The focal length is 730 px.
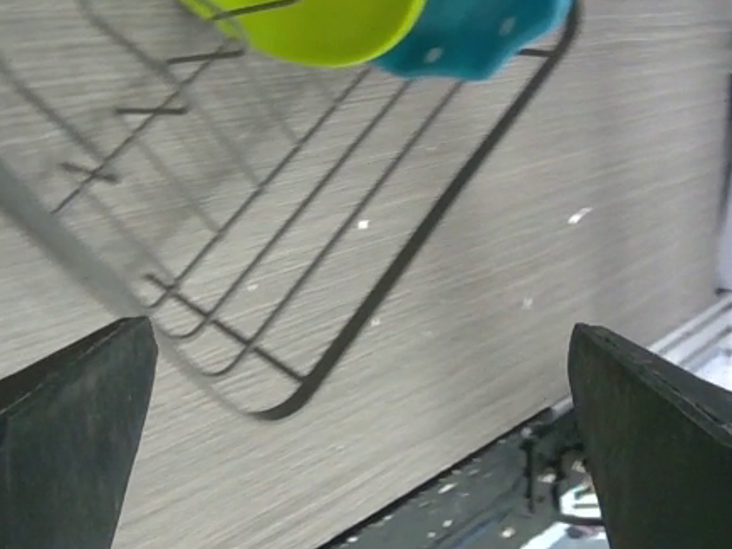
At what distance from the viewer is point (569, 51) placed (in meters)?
0.533

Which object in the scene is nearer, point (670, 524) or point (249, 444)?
point (670, 524)

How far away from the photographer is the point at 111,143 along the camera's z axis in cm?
31.3

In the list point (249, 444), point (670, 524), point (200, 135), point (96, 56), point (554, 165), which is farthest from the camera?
point (554, 165)

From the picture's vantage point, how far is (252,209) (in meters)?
0.369

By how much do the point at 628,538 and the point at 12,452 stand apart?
0.091 meters

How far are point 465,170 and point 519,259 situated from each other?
9.6 centimetres

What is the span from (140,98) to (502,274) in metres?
0.299

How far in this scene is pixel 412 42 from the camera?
288 millimetres

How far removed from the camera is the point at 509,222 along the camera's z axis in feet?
1.704

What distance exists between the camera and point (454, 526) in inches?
21.22

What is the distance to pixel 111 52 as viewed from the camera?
30.6cm

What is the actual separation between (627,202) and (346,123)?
0.333 m

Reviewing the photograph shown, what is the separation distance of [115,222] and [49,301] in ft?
0.142

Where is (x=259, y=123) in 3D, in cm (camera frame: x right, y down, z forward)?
(-5.4, -7.6, 36.2)

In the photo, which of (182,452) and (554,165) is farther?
(554,165)

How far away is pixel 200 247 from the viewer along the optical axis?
35.3 centimetres

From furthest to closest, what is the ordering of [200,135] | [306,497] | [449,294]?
[449,294]
[306,497]
[200,135]

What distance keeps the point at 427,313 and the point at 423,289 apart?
0.67 inches

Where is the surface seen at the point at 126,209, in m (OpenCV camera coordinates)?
(-0.107, -0.030, 0.324)

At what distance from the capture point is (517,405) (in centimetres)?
57.2

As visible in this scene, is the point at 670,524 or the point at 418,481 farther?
the point at 418,481

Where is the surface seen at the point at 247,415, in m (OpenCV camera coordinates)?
(-0.063, 0.075, 0.392)
